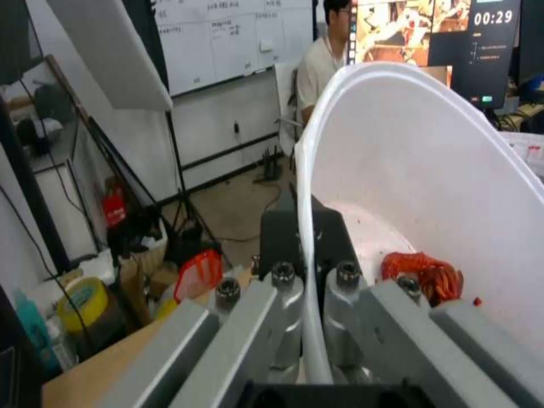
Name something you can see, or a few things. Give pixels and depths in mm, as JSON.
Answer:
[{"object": "whiteboard", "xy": [226, 43], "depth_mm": 2576}, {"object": "monitor", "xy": [490, 46], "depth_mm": 1094}]

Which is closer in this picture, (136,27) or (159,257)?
(136,27)

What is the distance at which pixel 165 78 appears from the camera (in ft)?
5.032

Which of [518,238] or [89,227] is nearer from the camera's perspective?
[518,238]

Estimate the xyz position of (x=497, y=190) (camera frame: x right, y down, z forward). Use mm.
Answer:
(167, -9, 199)

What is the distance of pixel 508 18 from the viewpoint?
106.4 cm

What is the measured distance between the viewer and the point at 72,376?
55.4 centimetres

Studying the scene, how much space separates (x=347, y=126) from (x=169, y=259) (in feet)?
6.753

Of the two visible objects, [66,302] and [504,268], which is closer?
[504,268]

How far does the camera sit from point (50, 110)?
1956 millimetres

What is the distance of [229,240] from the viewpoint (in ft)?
7.718

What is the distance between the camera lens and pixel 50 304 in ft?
3.075

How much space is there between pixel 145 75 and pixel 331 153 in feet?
4.576

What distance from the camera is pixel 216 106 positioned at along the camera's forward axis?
2863 millimetres

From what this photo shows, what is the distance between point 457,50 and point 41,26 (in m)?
2.733

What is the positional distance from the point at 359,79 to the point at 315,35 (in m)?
3.153

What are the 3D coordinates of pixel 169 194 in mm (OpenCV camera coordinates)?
(-1064, -97, 2913)

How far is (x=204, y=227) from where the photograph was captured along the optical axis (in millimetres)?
2489
